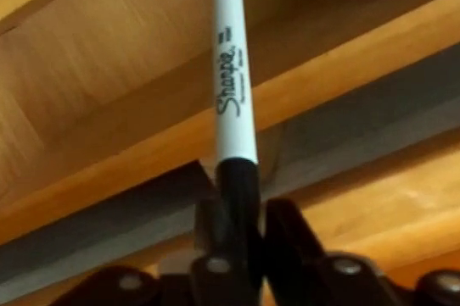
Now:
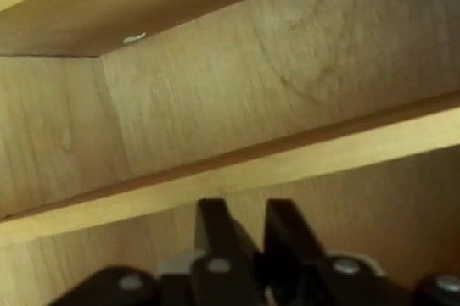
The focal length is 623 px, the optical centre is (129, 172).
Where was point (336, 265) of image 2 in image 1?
on the gripper
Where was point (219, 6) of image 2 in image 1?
out of view
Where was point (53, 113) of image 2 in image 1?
out of view
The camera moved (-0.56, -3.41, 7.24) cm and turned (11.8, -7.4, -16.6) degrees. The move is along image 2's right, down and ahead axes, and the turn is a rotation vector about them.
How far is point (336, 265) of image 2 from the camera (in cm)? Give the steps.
Match in image 1: it moves with the camera, so can't triangulate
Depth ~ 12.7 cm
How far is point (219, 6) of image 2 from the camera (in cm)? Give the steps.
Match in image 1: out of view, so can't triangulate
Depth ~ 32.2 cm
